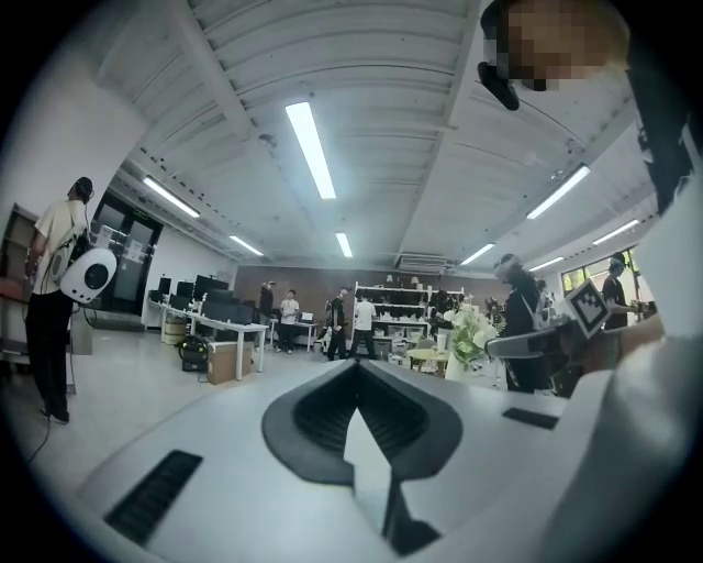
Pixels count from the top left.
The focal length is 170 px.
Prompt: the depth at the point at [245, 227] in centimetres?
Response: Approx. 354 centimeters.

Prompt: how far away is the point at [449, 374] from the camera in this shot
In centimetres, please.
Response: Approx. 39 centimeters.

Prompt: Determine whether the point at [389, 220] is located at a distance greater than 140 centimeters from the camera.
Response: Yes.

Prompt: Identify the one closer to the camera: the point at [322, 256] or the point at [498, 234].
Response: The point at [498, 234].

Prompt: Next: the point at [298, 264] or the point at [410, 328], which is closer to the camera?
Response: The point at [410, 328].

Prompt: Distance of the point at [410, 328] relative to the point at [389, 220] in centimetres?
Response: Approx. 272 centimeters.

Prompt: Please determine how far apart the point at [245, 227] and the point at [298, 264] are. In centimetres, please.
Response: Approx. 194 centimeters.

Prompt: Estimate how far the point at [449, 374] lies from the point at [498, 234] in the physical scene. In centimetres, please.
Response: Approx. 372 centimeters.

